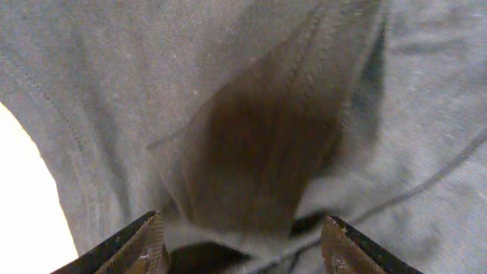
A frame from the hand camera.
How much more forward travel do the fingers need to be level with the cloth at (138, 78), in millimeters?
52
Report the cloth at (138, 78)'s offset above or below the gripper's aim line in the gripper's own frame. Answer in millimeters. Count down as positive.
-45
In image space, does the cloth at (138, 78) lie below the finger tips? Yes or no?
No
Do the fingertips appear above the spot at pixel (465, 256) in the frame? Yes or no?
Yes
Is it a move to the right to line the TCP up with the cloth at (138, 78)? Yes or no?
No
